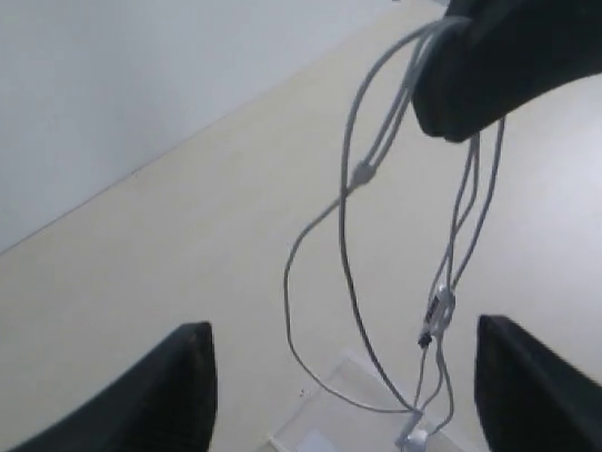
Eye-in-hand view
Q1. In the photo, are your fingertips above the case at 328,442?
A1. yes

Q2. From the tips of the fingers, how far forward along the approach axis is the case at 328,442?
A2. 11.0 inches

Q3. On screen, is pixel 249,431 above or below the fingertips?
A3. below

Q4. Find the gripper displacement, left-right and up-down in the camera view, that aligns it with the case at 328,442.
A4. 0.4 inches left / 11.2 inches down

